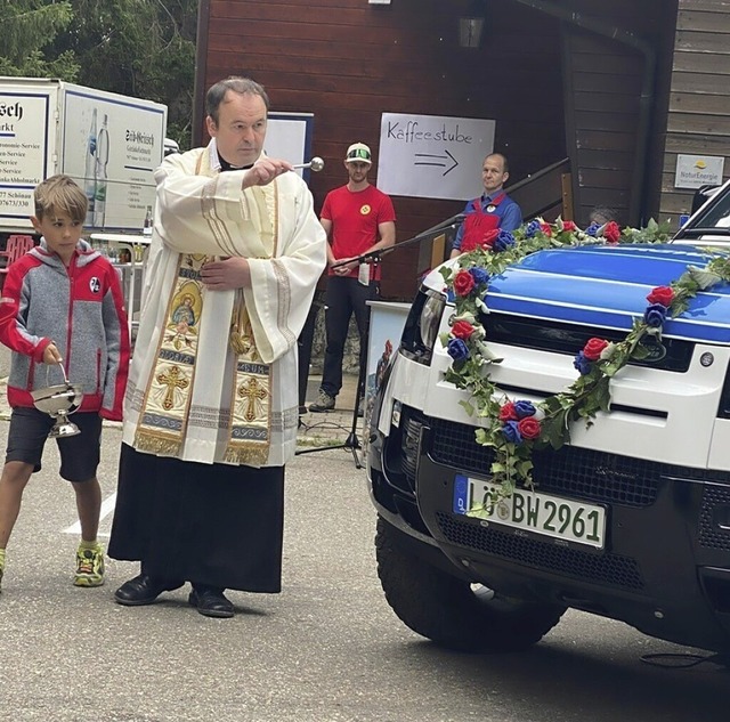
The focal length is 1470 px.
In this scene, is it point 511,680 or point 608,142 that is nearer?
point 511,680

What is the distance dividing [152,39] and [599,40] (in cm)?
3233

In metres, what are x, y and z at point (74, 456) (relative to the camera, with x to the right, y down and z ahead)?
(-1.01, 0.33, 5.11)

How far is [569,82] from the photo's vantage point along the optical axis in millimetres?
11062

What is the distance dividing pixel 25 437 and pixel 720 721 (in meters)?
2.47

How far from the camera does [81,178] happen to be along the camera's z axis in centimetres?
1694

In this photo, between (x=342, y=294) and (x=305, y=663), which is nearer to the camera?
(x=305, y=663)

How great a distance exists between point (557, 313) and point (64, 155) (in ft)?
45.2

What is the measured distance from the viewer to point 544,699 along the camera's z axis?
432 cm

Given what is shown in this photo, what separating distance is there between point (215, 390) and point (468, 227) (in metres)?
5.30

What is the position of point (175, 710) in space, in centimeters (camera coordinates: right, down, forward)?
(-51, 94, 394)

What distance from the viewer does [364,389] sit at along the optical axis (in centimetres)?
859

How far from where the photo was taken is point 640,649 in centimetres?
510

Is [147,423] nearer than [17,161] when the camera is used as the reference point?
Yes

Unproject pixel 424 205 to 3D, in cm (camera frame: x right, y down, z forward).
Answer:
(55, -144, 1357)

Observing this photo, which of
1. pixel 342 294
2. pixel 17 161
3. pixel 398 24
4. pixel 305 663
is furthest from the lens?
pixel 17 161

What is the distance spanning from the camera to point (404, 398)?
4.19m

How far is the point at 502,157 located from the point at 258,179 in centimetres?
569

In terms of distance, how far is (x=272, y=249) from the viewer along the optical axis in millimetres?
4902

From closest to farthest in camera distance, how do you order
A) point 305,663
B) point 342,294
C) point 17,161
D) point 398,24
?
point 305,663
point 342,294
point 398,24
point 17,161

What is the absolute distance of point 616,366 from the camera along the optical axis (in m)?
3.56

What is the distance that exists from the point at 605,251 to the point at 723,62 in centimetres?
647

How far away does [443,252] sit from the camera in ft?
40.3
